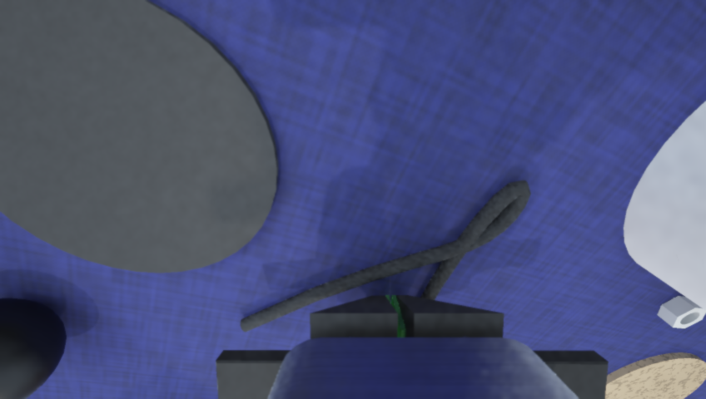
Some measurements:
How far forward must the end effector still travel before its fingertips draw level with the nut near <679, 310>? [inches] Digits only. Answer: 0.9
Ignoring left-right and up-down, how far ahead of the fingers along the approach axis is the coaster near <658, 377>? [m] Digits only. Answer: 0.059
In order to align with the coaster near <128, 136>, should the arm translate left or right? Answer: left
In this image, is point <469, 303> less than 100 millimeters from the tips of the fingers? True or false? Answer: True
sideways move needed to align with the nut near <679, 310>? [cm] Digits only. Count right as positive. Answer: +16.1
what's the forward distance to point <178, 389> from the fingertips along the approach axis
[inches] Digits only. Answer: 0.4
